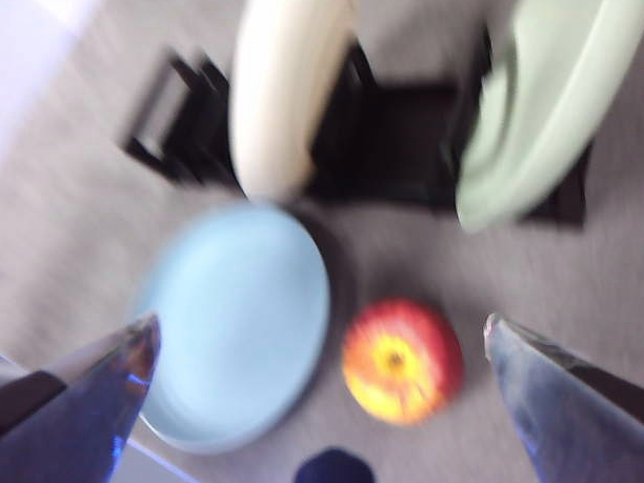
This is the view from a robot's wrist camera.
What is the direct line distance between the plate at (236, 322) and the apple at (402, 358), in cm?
Around 18.2 cm
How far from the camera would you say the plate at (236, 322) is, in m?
Around 0.408 m
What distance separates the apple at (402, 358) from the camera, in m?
Around 0.270 m
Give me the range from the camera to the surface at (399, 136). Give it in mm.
Around 398 mm
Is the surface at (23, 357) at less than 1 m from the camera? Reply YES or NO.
YES
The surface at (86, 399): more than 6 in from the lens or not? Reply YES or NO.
NO
